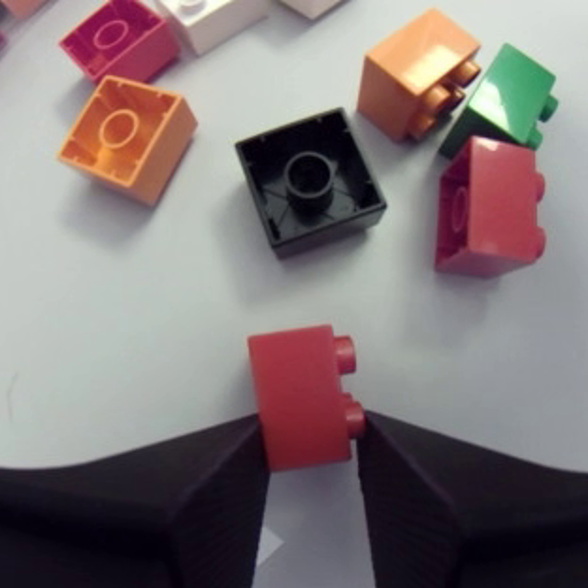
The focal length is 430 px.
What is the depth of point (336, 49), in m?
0.133
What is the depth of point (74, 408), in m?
0.126
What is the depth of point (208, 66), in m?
0.133
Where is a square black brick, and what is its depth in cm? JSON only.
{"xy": [311, 179], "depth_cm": 11.6}
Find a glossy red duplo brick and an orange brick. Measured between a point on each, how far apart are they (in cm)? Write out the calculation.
Glossy red duplo brick: pixel (302, 392), depth ≈ 9.2 cm
Orange brick: pixel (417, 70), depth ≈ 10.0 cm
Offset across the image ≈ 8.8 cm
Depth offset = 10.0 − 9.2 = 0.8 cm
Straight-line distance = √(offset across the image² + depth offset²) = √(8.8² + 0.8²) = 8.8 cm
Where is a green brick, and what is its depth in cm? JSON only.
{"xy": [509, 98], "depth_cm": 9.9}
